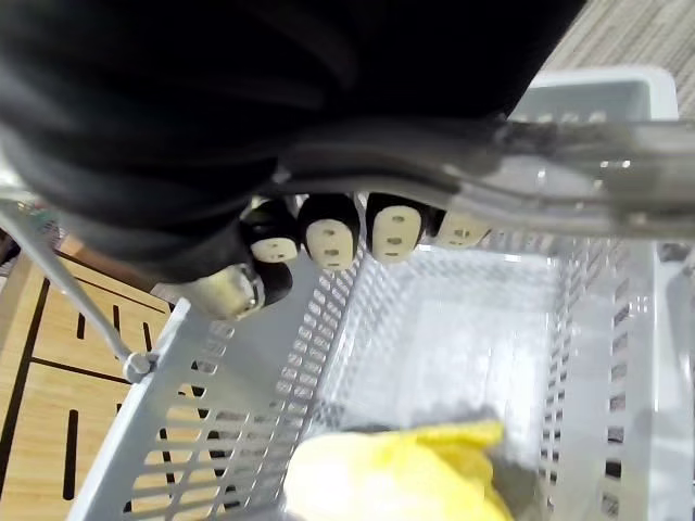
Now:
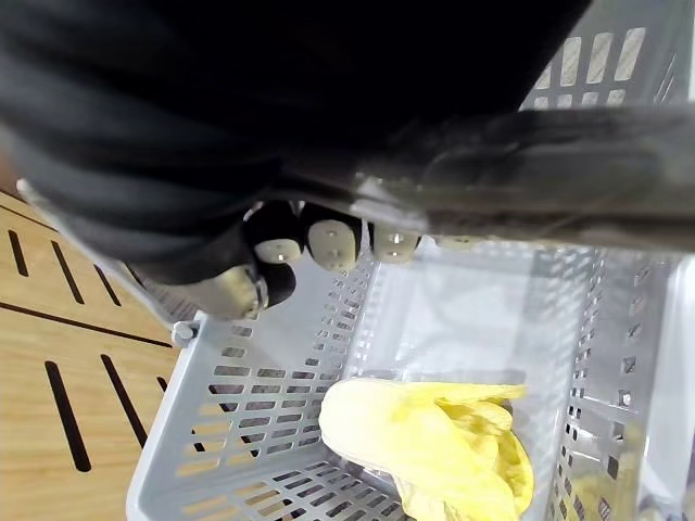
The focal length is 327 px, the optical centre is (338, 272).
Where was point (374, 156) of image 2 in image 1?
moved
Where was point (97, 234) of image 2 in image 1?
on the gripper
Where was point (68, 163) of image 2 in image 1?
on the gripper
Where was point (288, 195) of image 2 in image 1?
on the gripper
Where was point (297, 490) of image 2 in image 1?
out of view
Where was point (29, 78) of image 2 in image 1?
on the gripper
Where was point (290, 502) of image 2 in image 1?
out of view
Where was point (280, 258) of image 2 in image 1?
on the gripper
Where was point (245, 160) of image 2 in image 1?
on the gripper
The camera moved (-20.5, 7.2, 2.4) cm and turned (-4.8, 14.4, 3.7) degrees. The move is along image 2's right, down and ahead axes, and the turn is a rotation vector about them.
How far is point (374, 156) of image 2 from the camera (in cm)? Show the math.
In image 1: it moved, so can't triangulate
Estimated depth: about 6.5 cm
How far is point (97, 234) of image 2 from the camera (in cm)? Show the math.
In image 1: it moves with the camera, so can't triangulate
Estimated depth: about 6.1 cm
